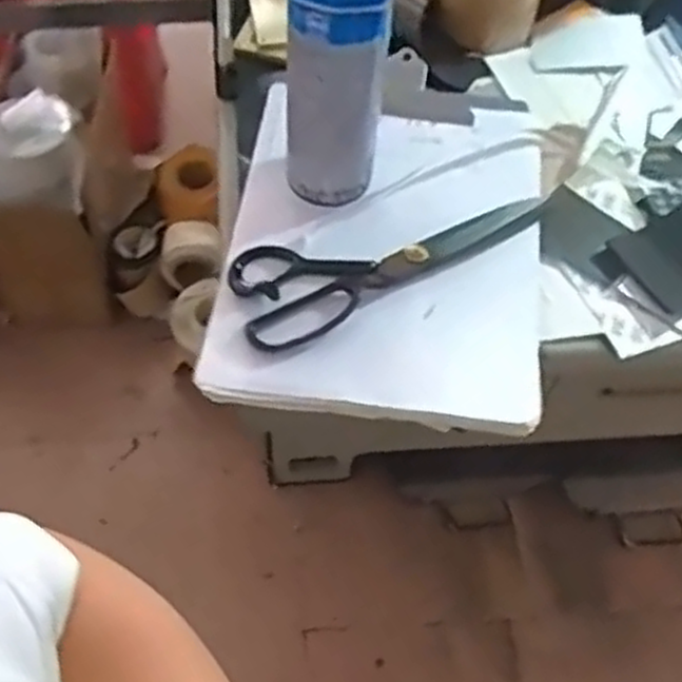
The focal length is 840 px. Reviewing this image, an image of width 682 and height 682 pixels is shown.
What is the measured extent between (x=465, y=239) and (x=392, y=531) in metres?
0.954

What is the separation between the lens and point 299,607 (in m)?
1.429

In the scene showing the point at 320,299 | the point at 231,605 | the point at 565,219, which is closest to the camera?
the point at 320,299

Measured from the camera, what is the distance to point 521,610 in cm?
139.6

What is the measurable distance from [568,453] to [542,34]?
89.9 centimetres

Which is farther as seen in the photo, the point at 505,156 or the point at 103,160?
the point at 103,160

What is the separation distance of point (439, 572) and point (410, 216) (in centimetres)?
95.6

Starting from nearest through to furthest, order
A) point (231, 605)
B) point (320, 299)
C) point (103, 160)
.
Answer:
point (320, 299), point (231, 605), point (103, 160)

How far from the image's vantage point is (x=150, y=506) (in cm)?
154.0

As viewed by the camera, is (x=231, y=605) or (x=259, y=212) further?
(x=231, y=605)

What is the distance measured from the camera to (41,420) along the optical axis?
1639mm

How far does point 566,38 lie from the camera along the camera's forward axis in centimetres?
76.4

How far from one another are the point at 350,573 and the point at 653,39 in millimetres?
992

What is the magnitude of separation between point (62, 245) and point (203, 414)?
404 millimetres

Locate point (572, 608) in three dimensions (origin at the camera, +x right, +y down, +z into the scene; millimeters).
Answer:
(387, 447, 1393)

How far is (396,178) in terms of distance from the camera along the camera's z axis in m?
0.654

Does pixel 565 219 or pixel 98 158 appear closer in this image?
pixel 565 219

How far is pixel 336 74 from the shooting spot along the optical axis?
21.26 inches

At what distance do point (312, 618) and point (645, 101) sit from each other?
1.018 m

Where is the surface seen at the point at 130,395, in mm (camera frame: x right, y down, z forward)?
(-415, 108, 1642)

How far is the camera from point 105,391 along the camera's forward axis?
164.7 centimetres

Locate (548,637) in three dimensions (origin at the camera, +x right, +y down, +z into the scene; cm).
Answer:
(34.3, 48.9, 137.4)

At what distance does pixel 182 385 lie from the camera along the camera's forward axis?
1.636 meters
